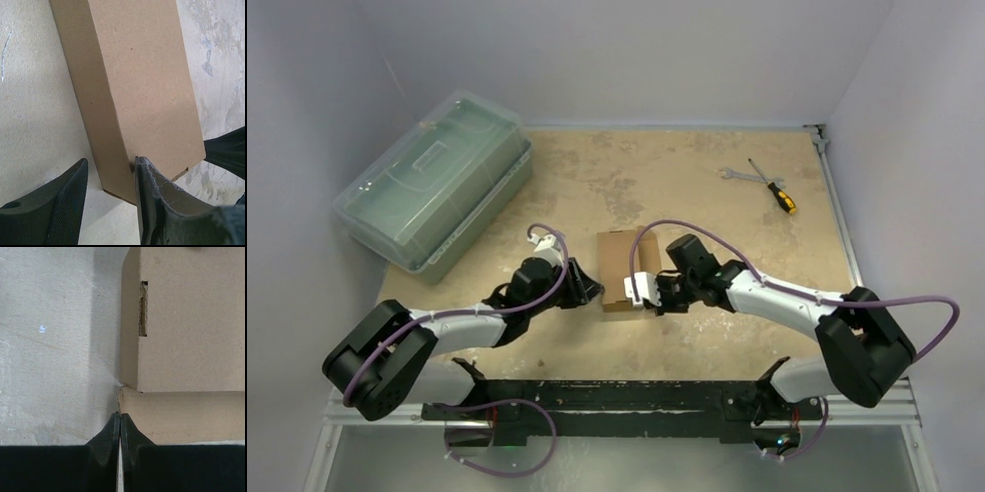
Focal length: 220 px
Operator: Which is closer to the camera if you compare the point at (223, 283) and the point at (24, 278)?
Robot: The point at (223, 283)
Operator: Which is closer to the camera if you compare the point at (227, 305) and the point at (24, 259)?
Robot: The point at (227, 305)
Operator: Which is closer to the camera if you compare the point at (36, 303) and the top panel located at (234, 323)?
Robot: The top panel located at (234, 323)
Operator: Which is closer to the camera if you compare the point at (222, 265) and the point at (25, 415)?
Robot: The point at (222, 265)
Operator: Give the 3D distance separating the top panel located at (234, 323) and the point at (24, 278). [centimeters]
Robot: 14.4 centimetres
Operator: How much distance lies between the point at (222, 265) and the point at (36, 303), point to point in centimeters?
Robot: 12.6 centimetres
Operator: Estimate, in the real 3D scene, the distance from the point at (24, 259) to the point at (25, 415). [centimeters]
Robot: 11.3 centimetres
